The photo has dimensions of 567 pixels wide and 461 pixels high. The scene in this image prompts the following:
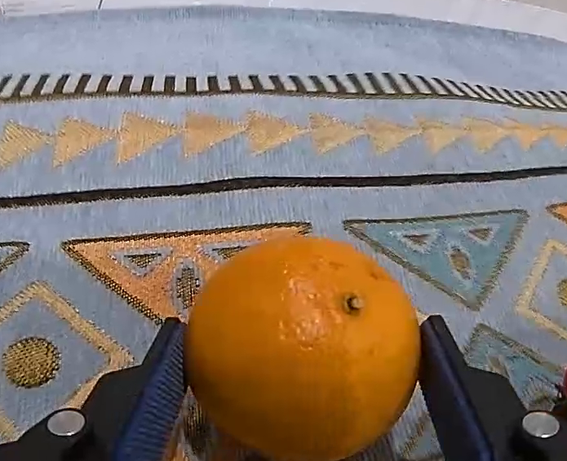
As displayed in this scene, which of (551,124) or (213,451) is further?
(551,124)

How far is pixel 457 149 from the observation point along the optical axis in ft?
0.722

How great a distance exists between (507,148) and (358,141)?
77 millimetres

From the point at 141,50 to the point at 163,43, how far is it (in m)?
0.015

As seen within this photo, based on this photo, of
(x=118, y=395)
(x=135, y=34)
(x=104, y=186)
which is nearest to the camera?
(x=118, y=395)

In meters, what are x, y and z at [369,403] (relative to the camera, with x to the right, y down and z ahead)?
(0.017, 0.035, 0.098)

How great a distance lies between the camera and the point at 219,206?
0.180 metres

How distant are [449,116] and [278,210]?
0.111 m

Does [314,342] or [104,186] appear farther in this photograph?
[104,186]

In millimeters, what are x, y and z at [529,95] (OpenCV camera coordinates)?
(154, -83, 281)

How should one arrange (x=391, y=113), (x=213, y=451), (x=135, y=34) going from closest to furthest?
1. (x=213, y=451)
2. (x=391, y=113)
3. (x=135, y=34)

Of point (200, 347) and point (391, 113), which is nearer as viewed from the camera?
point (200, 347)

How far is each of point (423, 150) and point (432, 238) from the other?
1.92 inches

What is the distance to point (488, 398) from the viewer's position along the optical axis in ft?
0.276

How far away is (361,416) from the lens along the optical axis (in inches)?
3.84

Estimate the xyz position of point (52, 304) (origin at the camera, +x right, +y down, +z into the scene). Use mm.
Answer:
(-73, 24, 147)

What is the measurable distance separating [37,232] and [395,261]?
0.127 m

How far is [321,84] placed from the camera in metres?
0.244

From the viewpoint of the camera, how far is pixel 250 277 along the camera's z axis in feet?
0.346

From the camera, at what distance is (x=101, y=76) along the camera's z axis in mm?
225

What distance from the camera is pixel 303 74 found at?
25.2 cm

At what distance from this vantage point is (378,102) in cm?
23.7

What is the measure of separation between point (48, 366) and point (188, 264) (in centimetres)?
5.7
